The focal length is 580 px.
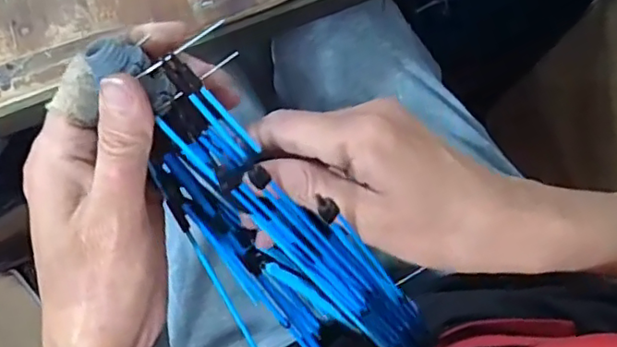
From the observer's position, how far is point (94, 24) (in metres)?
0.389

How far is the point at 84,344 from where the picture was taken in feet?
0.763

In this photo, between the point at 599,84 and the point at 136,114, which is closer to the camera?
the point at 136,114

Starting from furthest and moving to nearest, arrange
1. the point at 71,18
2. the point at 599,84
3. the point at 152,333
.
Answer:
the point at 599,84 → the point at 71,18 → the point at 152,333

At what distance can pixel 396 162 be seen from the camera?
24.7cm

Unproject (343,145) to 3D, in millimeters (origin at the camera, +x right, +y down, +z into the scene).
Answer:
(15, -13, 247)

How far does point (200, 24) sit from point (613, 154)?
0.445m

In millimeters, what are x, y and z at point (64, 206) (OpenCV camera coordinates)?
(-97, 12, 233)

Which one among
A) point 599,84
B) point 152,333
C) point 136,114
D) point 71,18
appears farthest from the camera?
point 599,84

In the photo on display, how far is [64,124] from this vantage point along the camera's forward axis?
23.7cm

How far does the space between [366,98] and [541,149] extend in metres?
0.362

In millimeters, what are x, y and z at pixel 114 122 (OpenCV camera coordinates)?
(-76, -21, 225)

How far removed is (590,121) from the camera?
0.621 meters

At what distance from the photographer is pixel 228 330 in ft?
1.483

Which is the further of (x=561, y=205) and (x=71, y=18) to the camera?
(x=71, y=18)

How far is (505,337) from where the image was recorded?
0.435 meters

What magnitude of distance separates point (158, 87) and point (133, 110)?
0.93 inches

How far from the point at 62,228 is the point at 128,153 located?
0.038m

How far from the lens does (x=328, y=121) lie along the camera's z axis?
0.252 metres

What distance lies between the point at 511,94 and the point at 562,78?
12.7 centimetres

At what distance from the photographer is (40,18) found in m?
0.394

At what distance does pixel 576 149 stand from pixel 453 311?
1.017 ft
